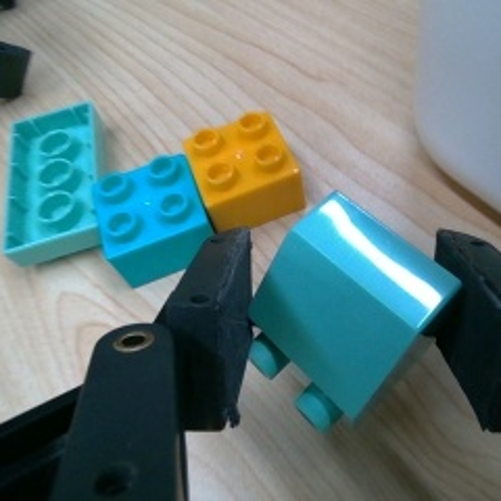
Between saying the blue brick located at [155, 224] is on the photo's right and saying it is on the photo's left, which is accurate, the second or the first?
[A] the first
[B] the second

B

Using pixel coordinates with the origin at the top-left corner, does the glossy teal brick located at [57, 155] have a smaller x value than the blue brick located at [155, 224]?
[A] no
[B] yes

B

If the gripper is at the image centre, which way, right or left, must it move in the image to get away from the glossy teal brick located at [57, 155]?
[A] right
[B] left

A

